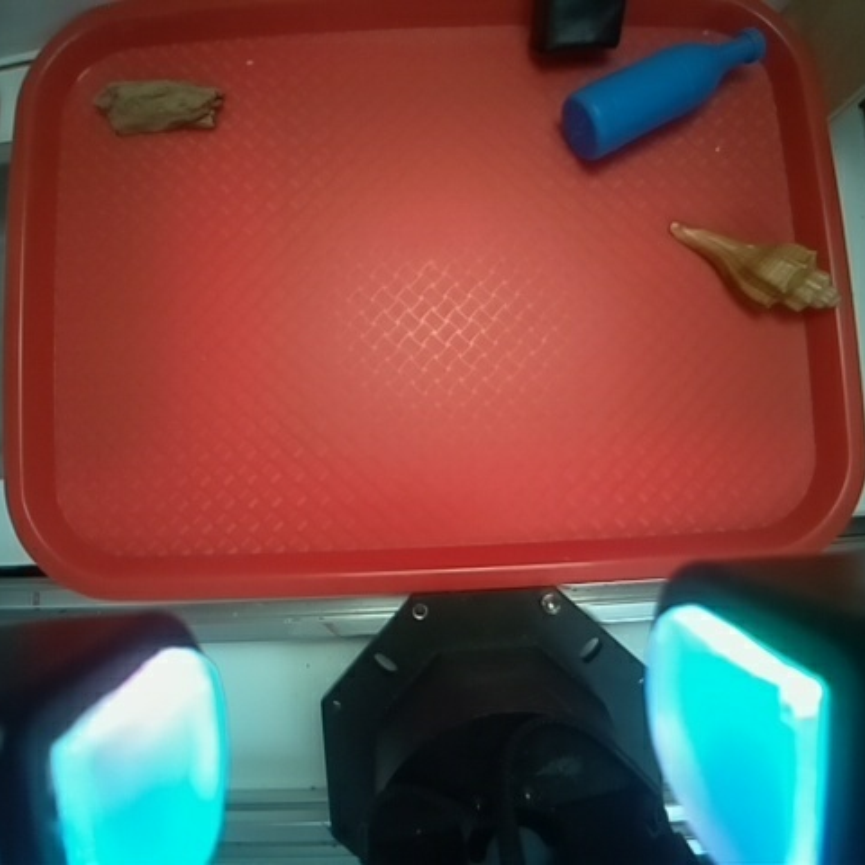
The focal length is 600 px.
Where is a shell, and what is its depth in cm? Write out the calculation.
Location: (763, 269)
Edge pixels: (747, 299), (757, 244)
Size in the image = sqrt((757 - 747)**2 + (299 - 244)**2) = 56 px
Real size ~ 2.9 cm
Distance = focal length * real size / size in the image = 600 * 2.9 / 56 = 31.1 cm
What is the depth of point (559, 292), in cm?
31.1
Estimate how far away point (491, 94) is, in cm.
31.5
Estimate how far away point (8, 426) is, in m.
0.283
